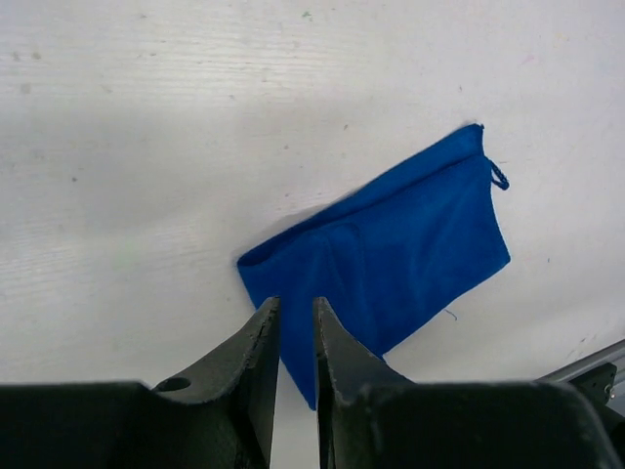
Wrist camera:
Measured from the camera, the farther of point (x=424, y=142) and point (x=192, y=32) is point (x=424, y=142).
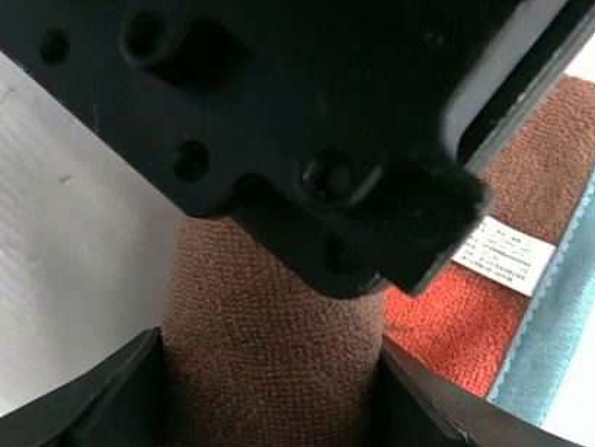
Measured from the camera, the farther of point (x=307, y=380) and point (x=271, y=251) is point (x=307, y=380).
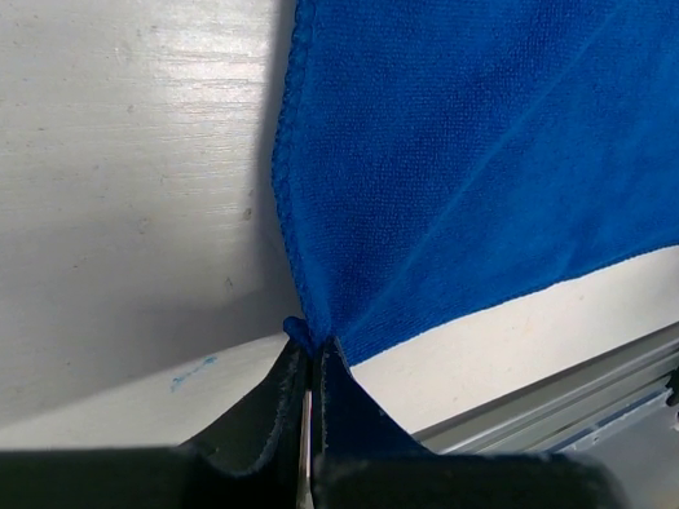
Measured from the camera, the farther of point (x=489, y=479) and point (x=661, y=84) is point (x=661, y=84).
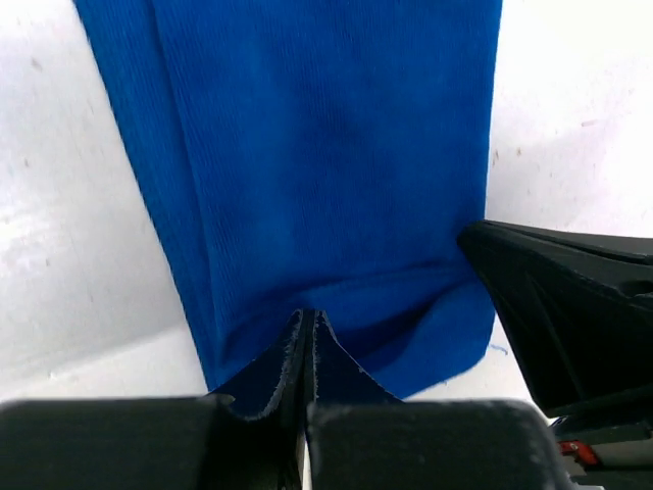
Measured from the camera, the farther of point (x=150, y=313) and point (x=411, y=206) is point (x=411, y=206).
